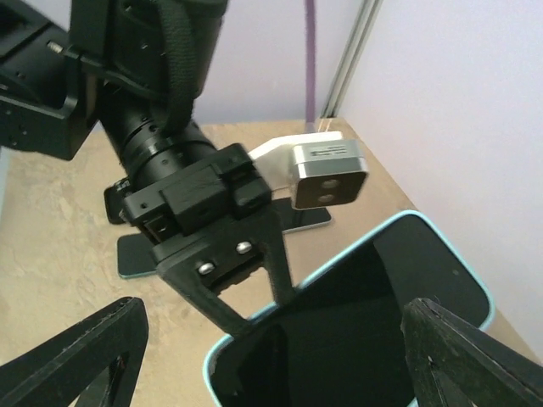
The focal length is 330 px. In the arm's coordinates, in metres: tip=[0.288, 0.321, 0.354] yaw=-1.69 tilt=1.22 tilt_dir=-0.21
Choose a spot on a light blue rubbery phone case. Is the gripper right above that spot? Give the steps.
Light blue rubbery phone case: pixel (212, 356)
Where the gripper would land: (234, 387)
Error right in the image ≈ -0.011 m
Error up in the image ≈ 0.012 m
Image right, in the arm's axes = (cos(yaw), sin(yaw)) = (cos(-1.69), sin(-1.69)) = (-0.119, -0.993)
Image up, in the arm's axes = (-sin(yaw), cos(yaw)) = (0.993, -0.119)
Move = error right * image right + error up * image up = -0.011 * (-0.119, -0.993) + 0.012 * (0.993, -0.119) = (0.013, 0.009) m
New position = tip + move = (0.288, 0.321) + (0.013, 0.009) = (0.301, 0.330) m
Distance to move = sqrt(0.013^2 + 0.009^2) = 0.016 m
Lined up (within 0.02 m)? 0.016 < 0.02, so yes
